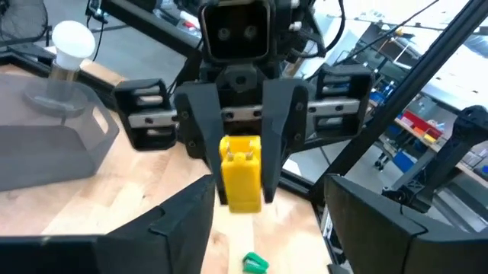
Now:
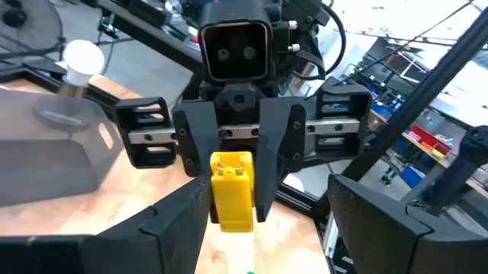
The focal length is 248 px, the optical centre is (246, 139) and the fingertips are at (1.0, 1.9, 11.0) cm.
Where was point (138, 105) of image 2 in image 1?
[137, 87]
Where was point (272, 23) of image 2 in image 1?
[275, 1]
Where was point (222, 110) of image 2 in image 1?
[223, 92]
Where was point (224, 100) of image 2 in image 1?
[225, 81]
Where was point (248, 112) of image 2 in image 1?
[250, 93]
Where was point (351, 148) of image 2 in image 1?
[351, 128]
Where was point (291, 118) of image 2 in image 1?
[294, 99]
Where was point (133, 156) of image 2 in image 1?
[134, 139]
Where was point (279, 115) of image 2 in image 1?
[282, 97]
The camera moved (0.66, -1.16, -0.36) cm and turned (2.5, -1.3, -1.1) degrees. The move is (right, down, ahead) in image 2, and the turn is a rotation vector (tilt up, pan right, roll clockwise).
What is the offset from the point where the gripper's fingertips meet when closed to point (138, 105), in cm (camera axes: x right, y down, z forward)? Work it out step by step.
Match in image 1: (137, 87)
Lens distortion: small
Corrected for the turn = (137, 87) rotated by (-2.5, 1.3, 1.1) degrees = (145, 97)
Shift in y = 97 - 105 = -8 px, too small to triangulate
Depth: about 17.6 cm
Right of the camera = (x - centre x) * depth / focal length = (138 - 246) * 17.6 / 248 = -7.7 cm
Down from the camera = (y - centre y) * depth / focal length = (105 - 139) * 17.6 / 248 = -2.4 cm
From the fingertips = (right, down, depth) - fingertips = (-7.7, -2.4, 17.6) - (1.0, 1.9, 11.0) = (-8.7, -4.3, 6.6) cm
Between the fingers? no
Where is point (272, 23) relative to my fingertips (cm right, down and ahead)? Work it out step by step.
Match in image 1: (275, 1)
Lens distortion: too large to triangulate
Depth: about 17.4 cm
Right of the camera = (x - centre x) * depth / focal length = (272 - 246) * 17.4 / 248 = 1.8 cm
Down from the camera = (y - centre y) * depth / focal length = (23 - 139) * 17.4 / 248 = -8.1 cm
From the fingertips = (right, down, depth) - fingertips = (1.8, -8.1, 17.4) - (1.0, 1.9, 11.0) = (0.8, -10.0, 6.4) cm
Between the fingers? no
